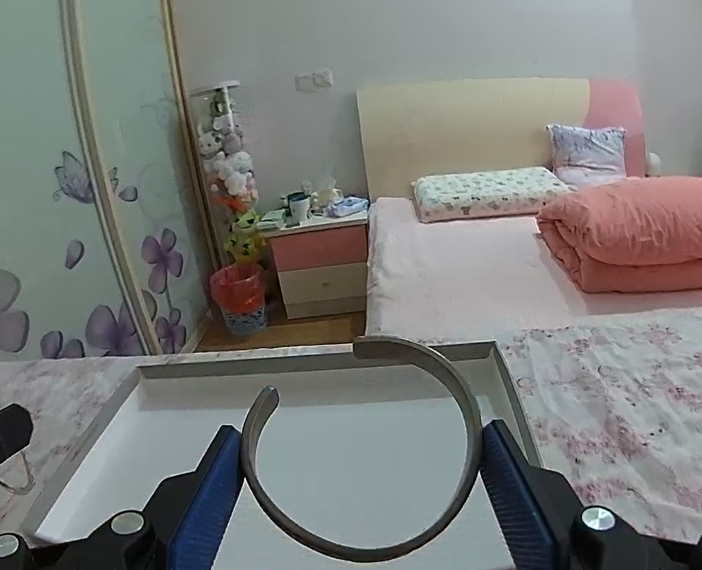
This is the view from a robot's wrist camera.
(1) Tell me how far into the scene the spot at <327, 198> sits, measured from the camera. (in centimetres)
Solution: Close to 216.1 cm.
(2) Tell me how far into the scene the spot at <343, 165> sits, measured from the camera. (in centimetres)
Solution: Close to 223.1 cm.
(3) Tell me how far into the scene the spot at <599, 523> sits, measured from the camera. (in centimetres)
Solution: Close to 6.6 cm.
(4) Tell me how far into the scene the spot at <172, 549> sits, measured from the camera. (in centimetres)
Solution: Close to 6.8 cm.
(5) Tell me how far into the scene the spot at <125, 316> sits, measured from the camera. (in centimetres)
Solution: Close to 156.5 cm.
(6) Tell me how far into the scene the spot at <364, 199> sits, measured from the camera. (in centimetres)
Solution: Close to 214.6 cm.
